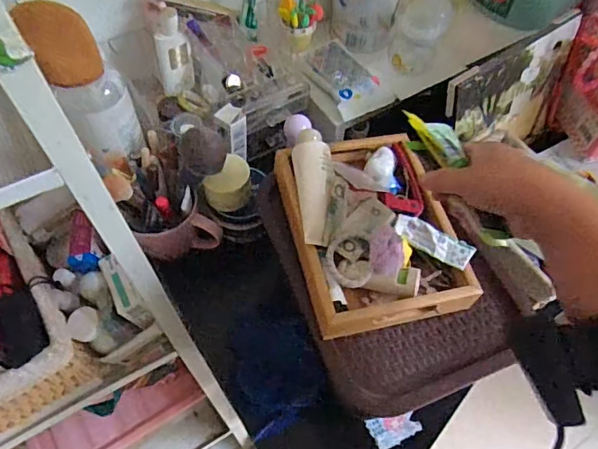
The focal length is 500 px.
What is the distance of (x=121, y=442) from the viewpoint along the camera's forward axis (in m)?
0.93

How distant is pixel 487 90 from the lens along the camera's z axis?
0.64 metres

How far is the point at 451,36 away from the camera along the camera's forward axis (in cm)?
77.2

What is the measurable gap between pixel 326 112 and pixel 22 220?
43.0 centimetres

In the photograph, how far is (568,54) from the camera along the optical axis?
2.366 ft

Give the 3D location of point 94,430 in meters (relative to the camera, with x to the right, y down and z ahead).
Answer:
(-0.366, 0.369, 0.890)

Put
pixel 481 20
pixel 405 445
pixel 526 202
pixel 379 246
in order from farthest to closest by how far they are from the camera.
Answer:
pixel 481 20 → pixel 405 445 → pixel 379 246 → pixel 526 202

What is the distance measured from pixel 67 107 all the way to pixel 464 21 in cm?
58.5

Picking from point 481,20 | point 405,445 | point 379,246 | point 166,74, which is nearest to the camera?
point 379,246

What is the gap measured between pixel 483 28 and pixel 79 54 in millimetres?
588

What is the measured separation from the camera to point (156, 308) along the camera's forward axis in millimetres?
592

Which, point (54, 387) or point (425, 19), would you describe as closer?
point (54, 387)

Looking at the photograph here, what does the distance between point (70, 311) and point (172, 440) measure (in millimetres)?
607

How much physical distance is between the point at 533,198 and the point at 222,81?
423 mm

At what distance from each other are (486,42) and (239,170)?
463 mm

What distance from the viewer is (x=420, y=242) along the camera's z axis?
486 millimetres

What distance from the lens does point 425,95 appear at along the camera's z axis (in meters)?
0.72

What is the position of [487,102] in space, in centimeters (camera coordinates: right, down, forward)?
(24.8, -16.1, 65.5)

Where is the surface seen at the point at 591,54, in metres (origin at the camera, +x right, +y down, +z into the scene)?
(0.401, -0.233, 0.682)

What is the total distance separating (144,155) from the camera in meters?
0.57

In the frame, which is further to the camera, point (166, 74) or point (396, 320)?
point (166, 74)

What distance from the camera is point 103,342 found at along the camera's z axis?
0.59 m

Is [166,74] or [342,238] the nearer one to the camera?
[342,238]
